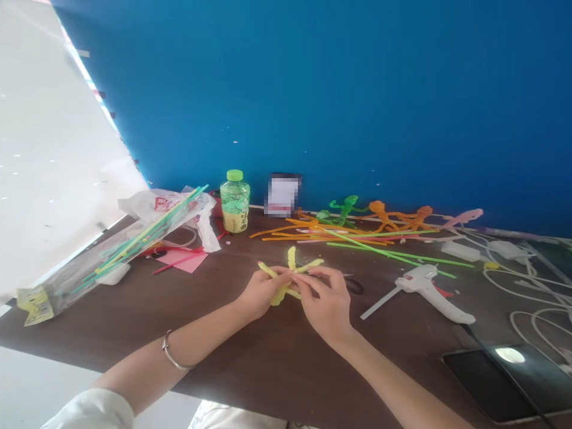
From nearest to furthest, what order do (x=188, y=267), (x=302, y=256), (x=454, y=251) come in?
1. (x=188, y=267)
2. (x=302, y=256)
3. (x=454, y=251)

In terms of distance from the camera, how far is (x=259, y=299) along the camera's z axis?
28.3 centimetres

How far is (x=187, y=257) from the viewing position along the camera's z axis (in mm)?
381

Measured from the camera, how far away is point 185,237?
1.401ft

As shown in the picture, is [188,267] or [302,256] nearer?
[188,267]

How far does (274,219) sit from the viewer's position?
53.5cm

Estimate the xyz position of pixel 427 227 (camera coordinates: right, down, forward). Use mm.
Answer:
(348, 45, 577)

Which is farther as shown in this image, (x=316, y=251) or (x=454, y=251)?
(x=454, y=251)

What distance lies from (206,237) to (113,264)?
0.193 metres

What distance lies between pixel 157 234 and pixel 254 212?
0.870 ft

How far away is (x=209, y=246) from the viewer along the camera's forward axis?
0.373m

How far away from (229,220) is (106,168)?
1.097ft

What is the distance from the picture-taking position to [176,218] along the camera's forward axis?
38.3 cm

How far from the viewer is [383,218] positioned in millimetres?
558

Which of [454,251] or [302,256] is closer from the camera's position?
[302,256]

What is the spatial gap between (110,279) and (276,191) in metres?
0.421

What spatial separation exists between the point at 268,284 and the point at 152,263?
26.2 cm

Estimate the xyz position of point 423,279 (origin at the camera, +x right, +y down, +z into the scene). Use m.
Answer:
(0.255, 0.164, 0.434)

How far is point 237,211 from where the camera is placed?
15.67 inches

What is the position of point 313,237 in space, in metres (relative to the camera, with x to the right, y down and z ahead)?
(0.064, 0.076, 0.499)

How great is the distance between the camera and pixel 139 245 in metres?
0.342

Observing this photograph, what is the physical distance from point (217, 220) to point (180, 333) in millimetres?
313

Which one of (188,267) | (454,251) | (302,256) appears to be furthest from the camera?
(454,251)
